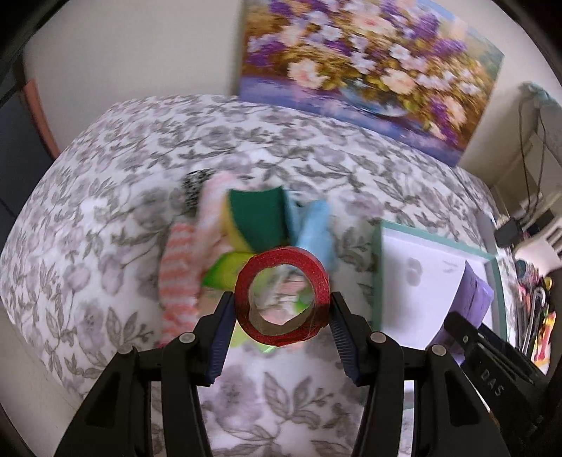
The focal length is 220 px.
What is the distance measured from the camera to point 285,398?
0.585 feet

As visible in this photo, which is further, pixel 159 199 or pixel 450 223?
pixel 450 223

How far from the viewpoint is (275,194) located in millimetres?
240

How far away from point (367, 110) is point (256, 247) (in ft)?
1.396

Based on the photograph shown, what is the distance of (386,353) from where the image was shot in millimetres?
60

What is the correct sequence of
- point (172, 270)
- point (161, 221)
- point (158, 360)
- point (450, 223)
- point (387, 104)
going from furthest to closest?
1. point (387, 104)
2. point (450, 223)
3. point (161, 221)
4. point (172, 270)
5. point (158, 360)

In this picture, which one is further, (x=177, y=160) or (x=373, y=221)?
(x=177, y=160)

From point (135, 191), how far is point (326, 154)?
12.69 inches

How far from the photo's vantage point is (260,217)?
217mm

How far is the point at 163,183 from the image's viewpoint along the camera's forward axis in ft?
0.961

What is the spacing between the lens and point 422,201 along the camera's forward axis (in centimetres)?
33.3

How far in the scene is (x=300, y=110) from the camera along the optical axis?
0.438m

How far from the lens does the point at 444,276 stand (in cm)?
26.0

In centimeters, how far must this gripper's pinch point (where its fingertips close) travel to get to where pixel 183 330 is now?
11.8

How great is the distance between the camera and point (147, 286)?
220 millimetres

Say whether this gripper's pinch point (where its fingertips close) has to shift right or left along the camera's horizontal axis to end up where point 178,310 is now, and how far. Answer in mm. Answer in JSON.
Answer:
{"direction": "left", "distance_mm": 98}

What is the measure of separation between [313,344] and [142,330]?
0.631ft

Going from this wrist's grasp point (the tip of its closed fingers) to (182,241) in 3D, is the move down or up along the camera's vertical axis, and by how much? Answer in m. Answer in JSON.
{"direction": "up", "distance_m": 0.035}

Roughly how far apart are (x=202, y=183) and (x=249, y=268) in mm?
190

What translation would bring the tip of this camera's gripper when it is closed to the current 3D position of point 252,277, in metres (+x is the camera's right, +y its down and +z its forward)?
(-0.014, -0.016, -0.020)

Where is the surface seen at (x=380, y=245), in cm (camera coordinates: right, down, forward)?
(12.4, 0.4, 24.5)

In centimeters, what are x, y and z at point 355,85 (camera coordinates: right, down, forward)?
(16.6, -34.1, 35.9)

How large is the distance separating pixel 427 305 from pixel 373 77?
0.450 meters

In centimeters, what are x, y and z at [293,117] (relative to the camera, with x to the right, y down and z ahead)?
(3.0, -27.2, 41.8)

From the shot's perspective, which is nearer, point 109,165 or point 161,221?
point 161,221

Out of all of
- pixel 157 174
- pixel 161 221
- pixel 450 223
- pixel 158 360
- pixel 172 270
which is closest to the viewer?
pixel 158 360

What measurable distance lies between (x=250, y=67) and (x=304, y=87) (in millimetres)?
135
